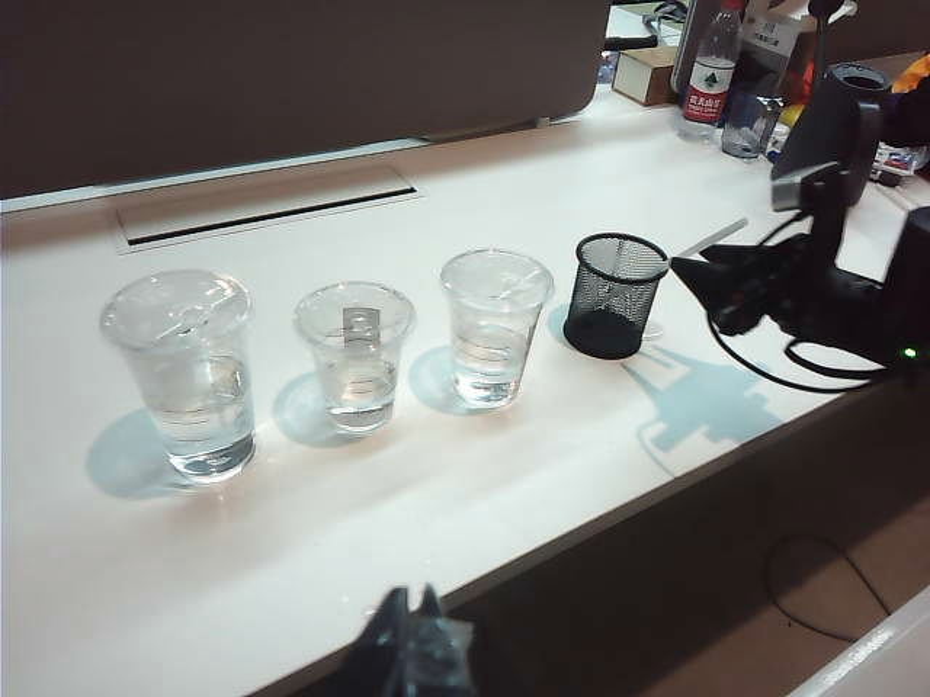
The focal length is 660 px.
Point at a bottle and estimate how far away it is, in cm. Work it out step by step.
Pixel: (718, 51)
Endpoints: (693, 64), (731, 75)
Span in pixels = √((731 - 693)² + (75 - 64)²) = 40 px
Physical span ≈ 6.4 cm
Distance from the camera = focal length · physical span / span in pixels = 660 · 6.4 / 40 = 105.6 cm
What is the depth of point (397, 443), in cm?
56.9
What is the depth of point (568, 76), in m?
1.128
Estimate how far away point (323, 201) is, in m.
0.897
